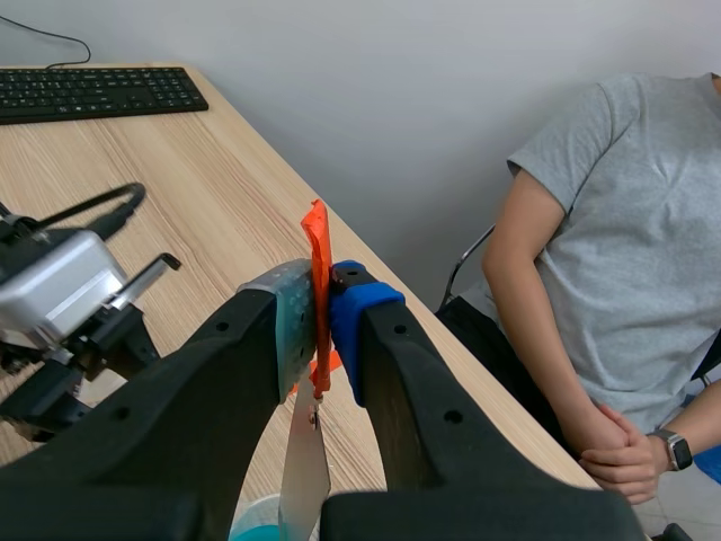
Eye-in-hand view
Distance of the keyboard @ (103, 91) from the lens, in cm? Looks like 65.3 centimetres.
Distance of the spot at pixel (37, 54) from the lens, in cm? Looks like 80.3 centimetres.
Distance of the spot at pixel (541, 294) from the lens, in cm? Looks like 71.5 centimetres.
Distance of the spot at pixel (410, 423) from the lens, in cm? Looks like 6.8 centimetres.
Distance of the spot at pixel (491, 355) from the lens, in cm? Looks like 76.8 centimetres.
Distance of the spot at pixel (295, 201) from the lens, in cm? Looks like 64.3 centimetres.
